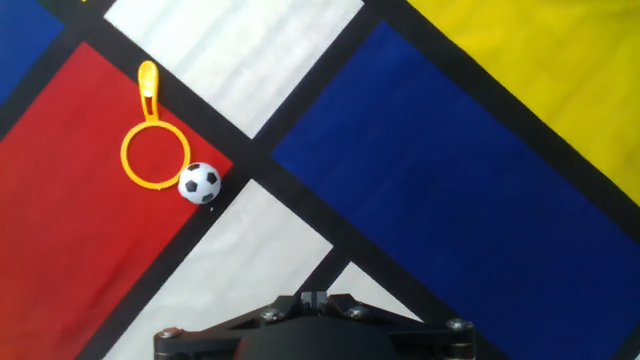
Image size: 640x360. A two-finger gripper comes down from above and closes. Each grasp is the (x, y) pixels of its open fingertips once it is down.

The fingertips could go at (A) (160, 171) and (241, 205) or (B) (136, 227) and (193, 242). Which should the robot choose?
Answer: A

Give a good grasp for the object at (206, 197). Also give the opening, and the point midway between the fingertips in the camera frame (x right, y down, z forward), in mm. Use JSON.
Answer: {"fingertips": [[196, 151], [211, 213]], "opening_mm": 56, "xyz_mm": [-104, 6, 394]}

